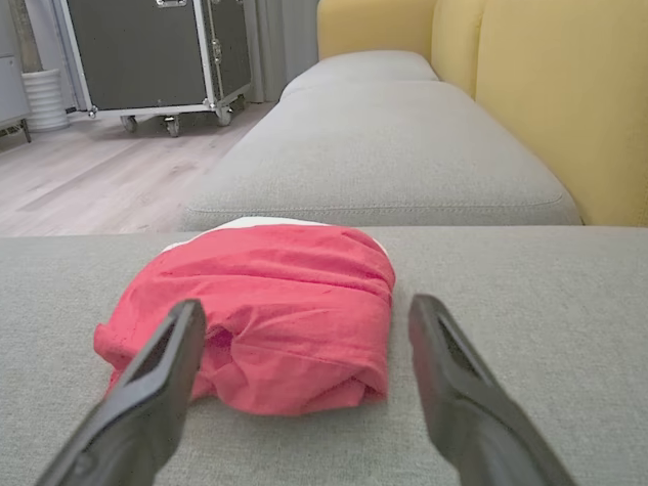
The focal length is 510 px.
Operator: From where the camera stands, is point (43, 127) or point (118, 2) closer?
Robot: point (118, 2)
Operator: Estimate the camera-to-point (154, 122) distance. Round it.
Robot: 3.2 meters
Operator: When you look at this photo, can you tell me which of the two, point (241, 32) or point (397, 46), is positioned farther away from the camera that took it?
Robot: point (241, 32)
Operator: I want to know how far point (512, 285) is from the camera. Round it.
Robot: 0.4 meters
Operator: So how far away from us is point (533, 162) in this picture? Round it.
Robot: 0.8 meters
